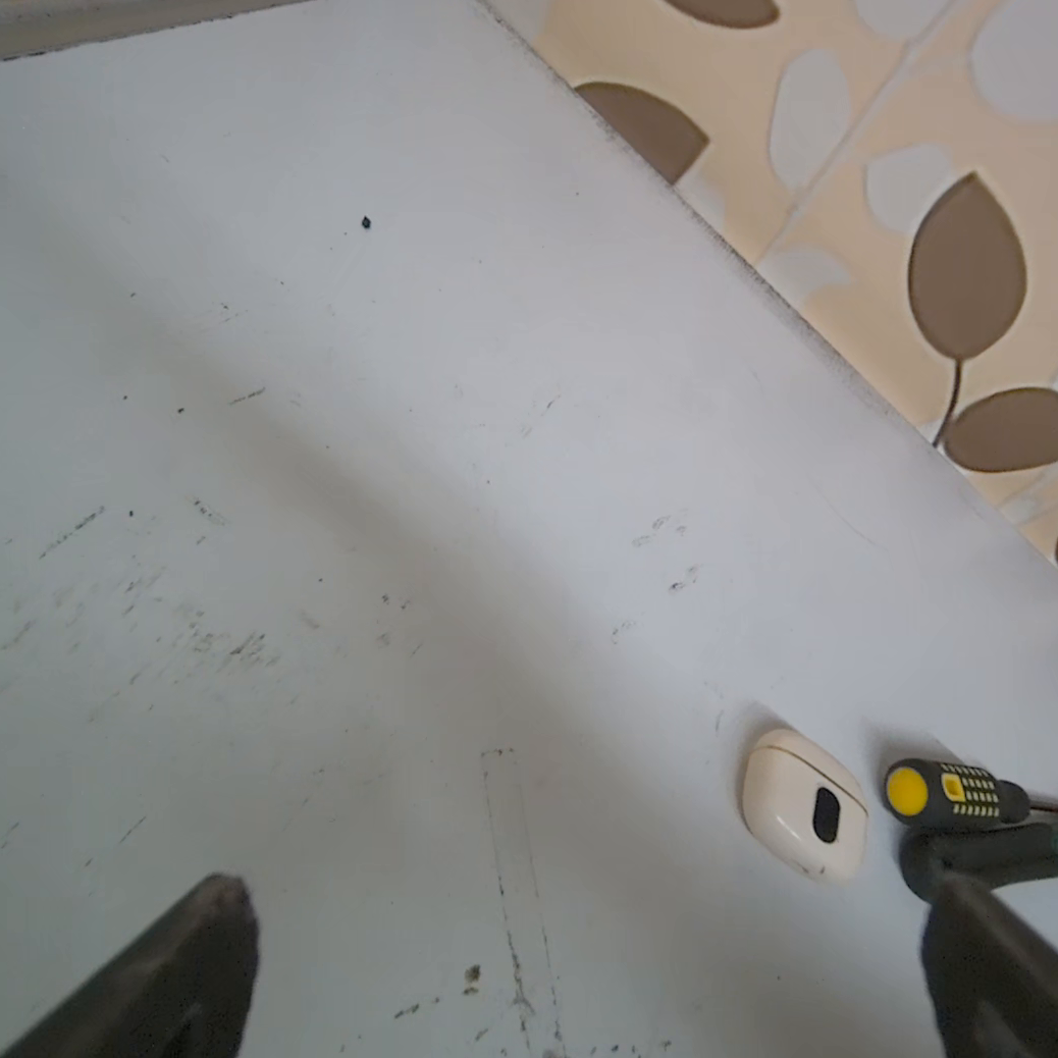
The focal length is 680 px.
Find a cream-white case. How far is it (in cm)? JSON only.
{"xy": [801, 806], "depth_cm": 25.3}
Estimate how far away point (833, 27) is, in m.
0.416
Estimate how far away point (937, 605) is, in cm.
41.1
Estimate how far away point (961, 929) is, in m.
0.086
